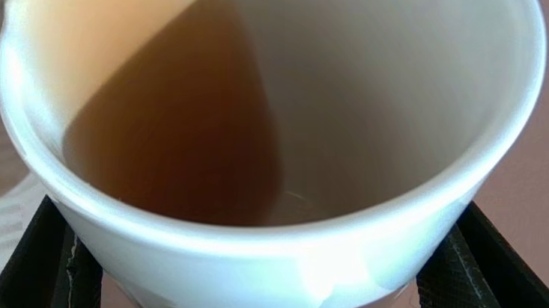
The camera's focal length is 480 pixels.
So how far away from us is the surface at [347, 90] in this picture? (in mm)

Close to 123 millimeters.

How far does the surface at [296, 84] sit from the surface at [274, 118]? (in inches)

roughly 0.5 inches

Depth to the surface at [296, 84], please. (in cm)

It's about 13.1 centimeters away.

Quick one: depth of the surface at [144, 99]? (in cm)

Roughly 11.9 centimeters.

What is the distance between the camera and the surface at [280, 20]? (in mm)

Depth: 119 millimeters.

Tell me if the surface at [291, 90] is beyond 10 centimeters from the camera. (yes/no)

Yes.

